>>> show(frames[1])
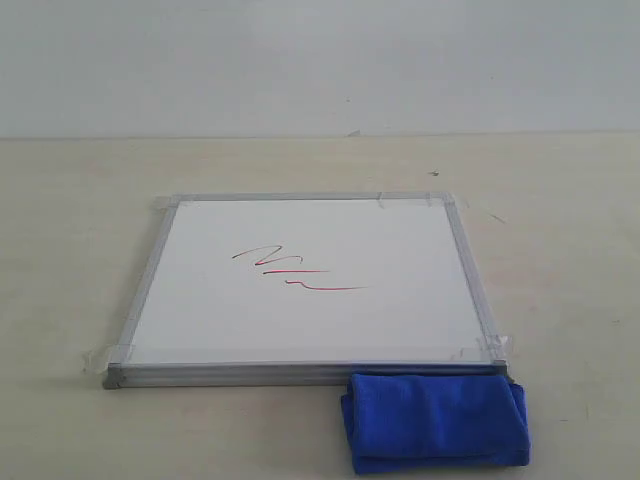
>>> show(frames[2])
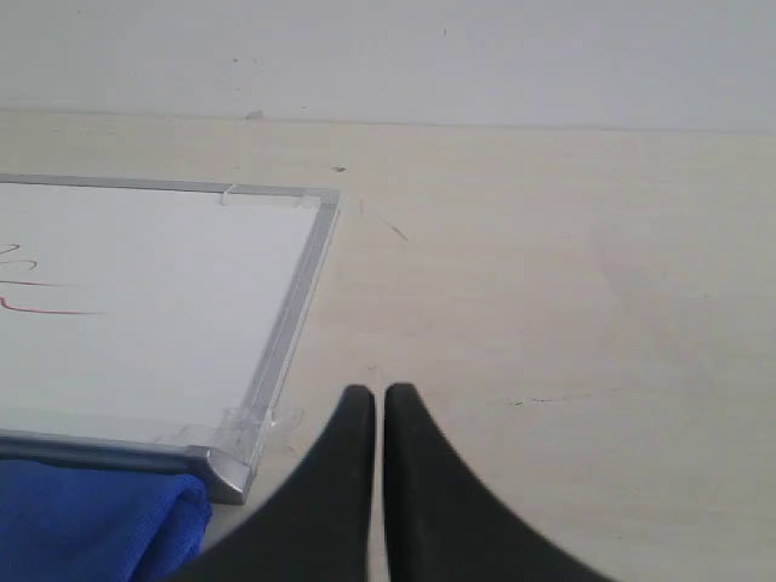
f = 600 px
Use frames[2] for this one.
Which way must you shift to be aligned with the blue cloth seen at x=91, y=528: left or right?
I'd say left.
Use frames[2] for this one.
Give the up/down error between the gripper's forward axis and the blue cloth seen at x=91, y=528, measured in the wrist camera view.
Target offset 115 mm down.
